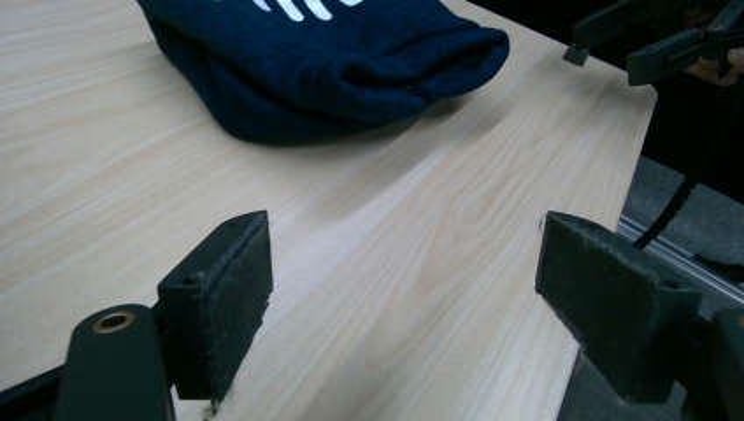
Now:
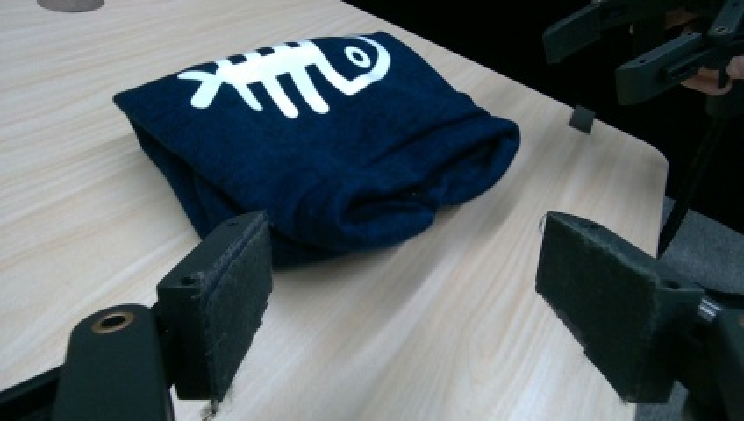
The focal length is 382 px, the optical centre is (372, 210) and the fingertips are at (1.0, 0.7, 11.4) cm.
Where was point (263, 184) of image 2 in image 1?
[272, 59]
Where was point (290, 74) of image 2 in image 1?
out of view
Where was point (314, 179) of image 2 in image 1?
[318, 58]
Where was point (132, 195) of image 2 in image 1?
[153, 87]
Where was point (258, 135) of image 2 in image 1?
[267, 25]
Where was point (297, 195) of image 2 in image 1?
[302, 66]
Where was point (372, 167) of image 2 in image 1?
[371, 60]
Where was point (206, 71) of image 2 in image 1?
out of view
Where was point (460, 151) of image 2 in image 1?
[452, 54]
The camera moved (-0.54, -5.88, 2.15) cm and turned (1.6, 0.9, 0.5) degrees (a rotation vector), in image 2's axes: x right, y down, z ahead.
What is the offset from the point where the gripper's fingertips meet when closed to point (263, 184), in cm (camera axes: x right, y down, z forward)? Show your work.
Match in image 1: (272, 59)
Lens distortion: small
With the camera's turn undone = (272, 59) rotated by (-1.6, -0.9, -0.5) degrees = (265, 71)
Disparity in y = 71 - 184 = -113 px
Pixels from centre = 71 - 210 = -139 px
Depth = (focal length × move down - pixels from centre × move ahead) / disparity = (382 × (-5.88) - (-139) × 2.15) / (-113) = (-2246.16 - (-298.85)) / (-113) = -1947.31 / (-113) = 17.2 cm
Right of the camera = (x - centre x) × depth / focal length = (263 - 372) × 17.2 / 382 = -4.9 cm
Down from the camera = (y - centre y) × depth / focal length = (184 - 210) × 17.2 / 382 = -1.2 cm
From the fingertips = (right, down, depth) - fingertips = (-4.9, -1.2, 17.2) - (1.0, 0.7, 11.4) = (-5.9, -1.9, 5.8) cm
Is that point where the fingertips would close? no
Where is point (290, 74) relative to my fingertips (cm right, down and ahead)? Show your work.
Match in image 1: out of view, so can't triangulate
Depth ≈ 23.4 cm
Right of the camera = (x - centre x) × depth / focal length = (290 - 372) × 23.4 / 382 = -5.0 cm
Down from the camera = (y - centre y) × depth / focal length = (74 - 210) × 23.4 / 382 = -8.3 cm
From the fingertips = (right, down, depth) - fingertips = (-5.0, -8.3, 23.4) - (1.0, 0.7, 11.4) = (-6.0, -9.0, 12.0) cm
Is that point where the fingertips would close? no
